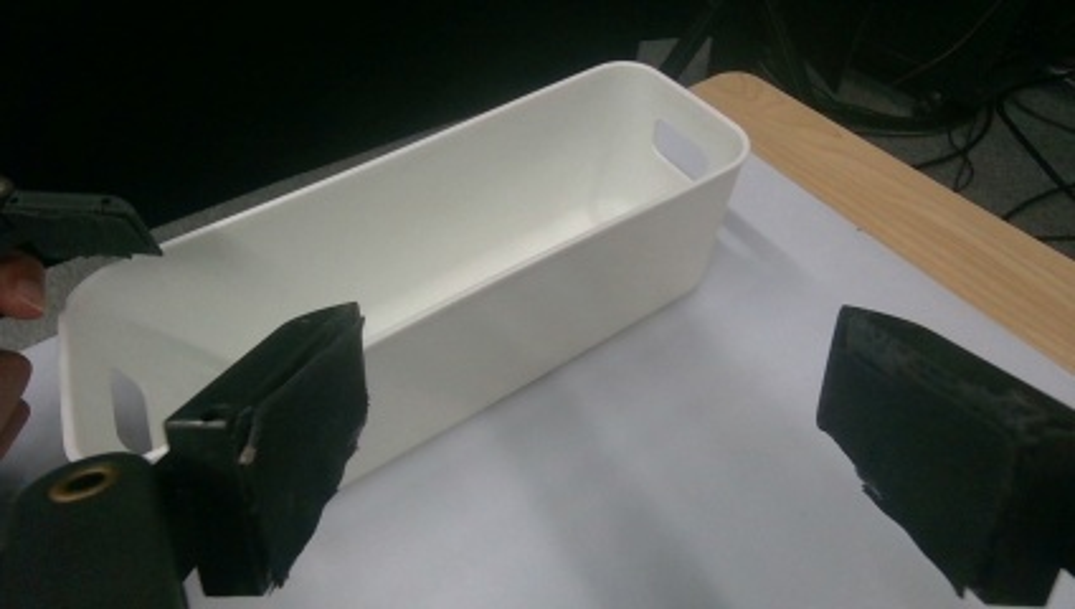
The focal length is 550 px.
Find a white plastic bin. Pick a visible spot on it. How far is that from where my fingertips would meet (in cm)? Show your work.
Where the fingertips would meet: at (580, 336), depth ~ 11.2 cm
White plastic bin: at (508, 237), depth ~ 32.6 cm
Forward = object depth - fingertip depth = 32.6 - 11.2 = 21.4 cm
Right of the fingertips ~ -2.5 cm
Down from the fingertips ~ -4.6 cm
Distance = sqrt(forward**2 + right**2 + down**2) = sqrt(21.4**2 + (-2.5)**2 + (-4.6)**2) = 22.0 cm
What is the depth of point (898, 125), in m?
1.36
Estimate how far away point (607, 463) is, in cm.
25.4
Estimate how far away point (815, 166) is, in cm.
39.8
